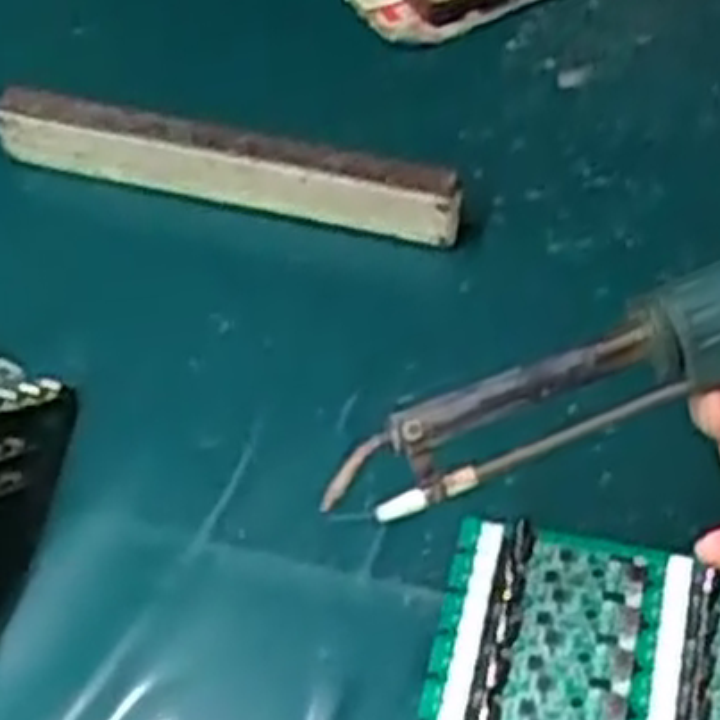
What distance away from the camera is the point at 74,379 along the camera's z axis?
51.6 cm

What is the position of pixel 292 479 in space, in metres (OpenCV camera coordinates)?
(-0.024, 0.042, 0.483)

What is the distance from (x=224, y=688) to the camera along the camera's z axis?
435mm

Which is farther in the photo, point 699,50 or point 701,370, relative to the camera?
point 699,50

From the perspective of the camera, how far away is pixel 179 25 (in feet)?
2.806

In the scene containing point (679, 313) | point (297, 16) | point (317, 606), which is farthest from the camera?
point (297, 16)

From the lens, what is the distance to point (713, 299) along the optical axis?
0.407 meters

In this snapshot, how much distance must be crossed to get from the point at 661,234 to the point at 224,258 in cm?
18.2

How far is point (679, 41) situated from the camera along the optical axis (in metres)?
0.604

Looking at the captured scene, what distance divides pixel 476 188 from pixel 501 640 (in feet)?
0.655

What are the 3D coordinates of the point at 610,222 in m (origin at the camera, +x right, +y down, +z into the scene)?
(0.100, -0.055, 0.548)

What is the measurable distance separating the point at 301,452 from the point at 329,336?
0.187 feet

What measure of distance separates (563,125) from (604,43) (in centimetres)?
5.3

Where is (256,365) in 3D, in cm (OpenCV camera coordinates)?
(-3.9, 0.2, 51.6)

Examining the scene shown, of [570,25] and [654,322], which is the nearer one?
[654,322]

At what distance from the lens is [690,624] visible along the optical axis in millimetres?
434

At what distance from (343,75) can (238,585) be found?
54.5cm

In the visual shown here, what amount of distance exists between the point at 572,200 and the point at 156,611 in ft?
0.772

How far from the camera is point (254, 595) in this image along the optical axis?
1.501ft

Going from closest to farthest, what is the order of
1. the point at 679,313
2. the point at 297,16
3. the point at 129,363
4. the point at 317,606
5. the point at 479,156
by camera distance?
the point at 679,313
the point at 317,606
the point at 129,363
the point at 479,156
the point at 297,16

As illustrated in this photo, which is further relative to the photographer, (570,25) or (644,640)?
(570,25)

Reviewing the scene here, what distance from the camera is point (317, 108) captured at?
0.950 meters

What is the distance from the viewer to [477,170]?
21.99 inches
